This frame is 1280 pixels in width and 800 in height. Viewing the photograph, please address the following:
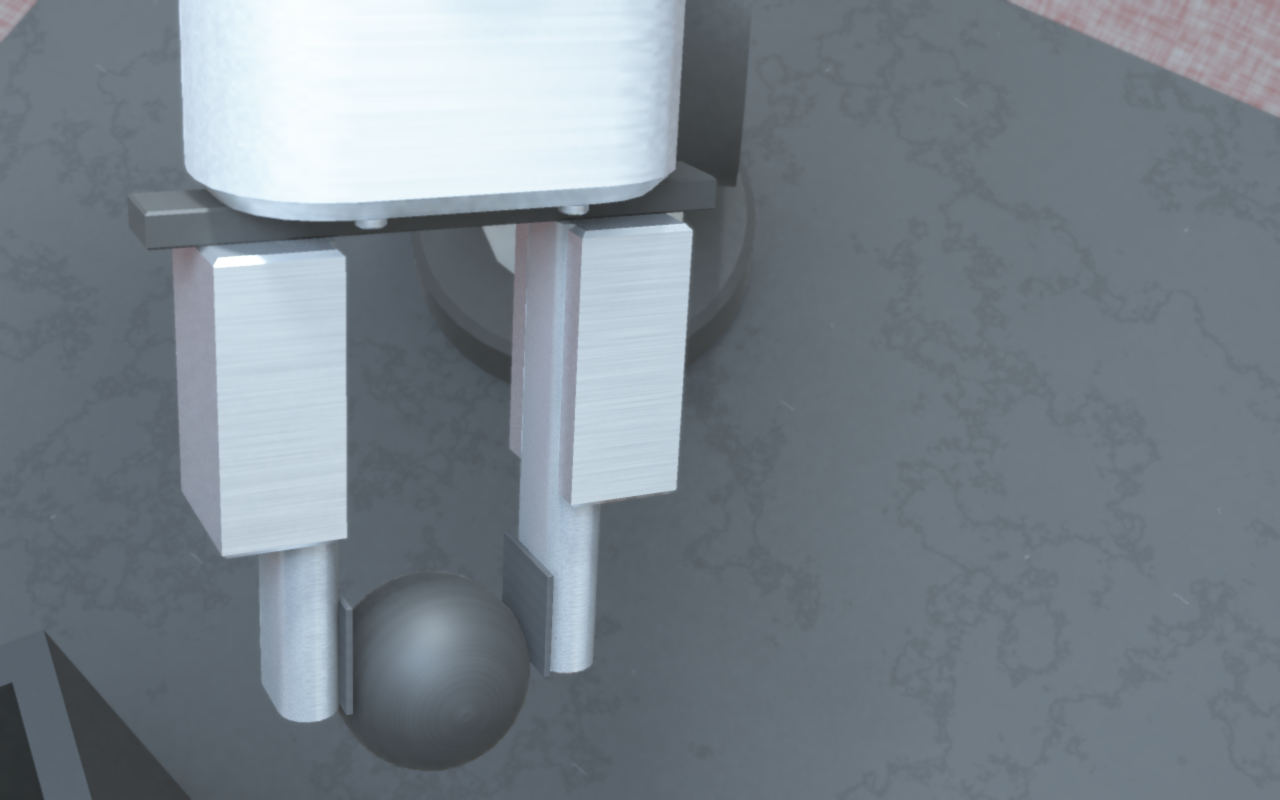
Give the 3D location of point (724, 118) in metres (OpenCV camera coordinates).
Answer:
(0.028, -0.093, 0.600)

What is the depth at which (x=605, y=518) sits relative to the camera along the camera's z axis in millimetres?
729

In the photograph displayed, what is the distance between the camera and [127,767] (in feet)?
1.737

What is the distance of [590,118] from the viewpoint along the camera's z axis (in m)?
0.282

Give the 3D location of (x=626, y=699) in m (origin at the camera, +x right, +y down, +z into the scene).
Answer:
(-0.005, 0.115, 0.696)

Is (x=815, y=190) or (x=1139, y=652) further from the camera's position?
(x=815, y=190)

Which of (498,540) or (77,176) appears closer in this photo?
(498,540)

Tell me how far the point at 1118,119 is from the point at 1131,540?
0.204 m

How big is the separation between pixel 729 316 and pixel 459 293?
113mm

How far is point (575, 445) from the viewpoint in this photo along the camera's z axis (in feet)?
1.018

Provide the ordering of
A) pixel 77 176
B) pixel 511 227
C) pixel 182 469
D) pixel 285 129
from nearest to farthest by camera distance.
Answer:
pixel 285 129 → pixel 182 469 → pixel 511 227 → pixel 77 176

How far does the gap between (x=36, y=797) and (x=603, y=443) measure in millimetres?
315

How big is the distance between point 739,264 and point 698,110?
152 millimetres

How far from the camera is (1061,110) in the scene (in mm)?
819

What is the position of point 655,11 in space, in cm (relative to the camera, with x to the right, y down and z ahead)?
(0.2, -6.1, 28.2)

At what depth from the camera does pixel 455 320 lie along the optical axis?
0.732m

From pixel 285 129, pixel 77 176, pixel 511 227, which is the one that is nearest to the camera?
pixel 285 129

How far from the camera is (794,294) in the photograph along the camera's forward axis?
77.6 cm

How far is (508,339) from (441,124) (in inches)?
17.89

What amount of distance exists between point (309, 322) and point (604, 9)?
2.61 inches

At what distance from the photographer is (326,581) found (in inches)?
11.90

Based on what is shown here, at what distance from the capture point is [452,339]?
29.67 inches
